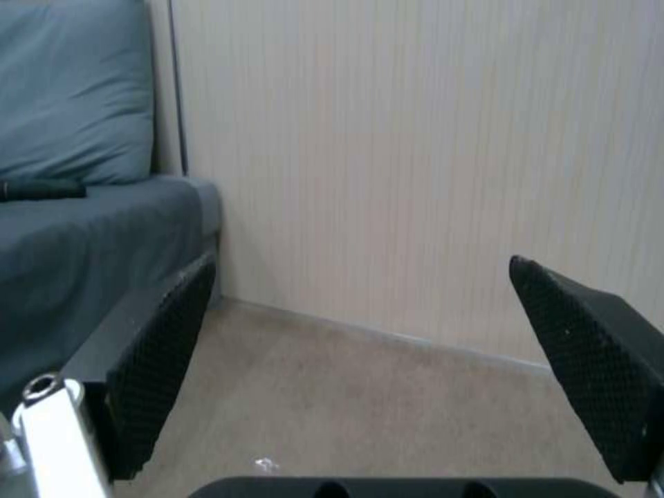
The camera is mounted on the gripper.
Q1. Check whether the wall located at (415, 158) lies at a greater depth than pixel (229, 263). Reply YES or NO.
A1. NO

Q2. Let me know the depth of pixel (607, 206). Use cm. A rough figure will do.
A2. about 64 centimeters

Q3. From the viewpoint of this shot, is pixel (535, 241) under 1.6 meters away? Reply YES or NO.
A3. YES

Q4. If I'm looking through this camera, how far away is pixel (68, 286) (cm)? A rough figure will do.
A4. about 58 centimeters

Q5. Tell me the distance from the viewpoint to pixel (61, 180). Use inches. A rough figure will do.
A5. about 29 inches

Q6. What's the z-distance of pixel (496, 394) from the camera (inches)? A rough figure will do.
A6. about 27 inches

